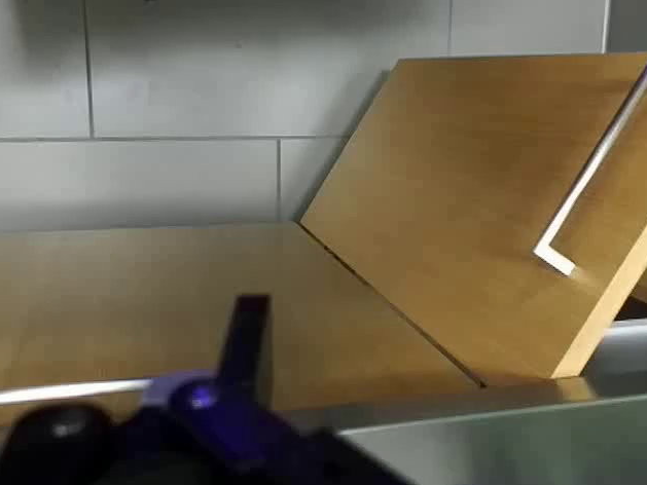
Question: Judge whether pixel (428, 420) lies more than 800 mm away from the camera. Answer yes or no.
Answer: no

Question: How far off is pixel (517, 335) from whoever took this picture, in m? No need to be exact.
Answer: About 0.58 m.

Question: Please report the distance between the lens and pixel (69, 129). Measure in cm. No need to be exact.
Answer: 113 cm from the camera.

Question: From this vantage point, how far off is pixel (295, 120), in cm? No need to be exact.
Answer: Looks like 122 cm.

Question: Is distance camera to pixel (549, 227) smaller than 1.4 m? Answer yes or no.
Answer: yes

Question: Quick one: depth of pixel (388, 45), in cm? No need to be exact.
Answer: It's about 123 cm away.

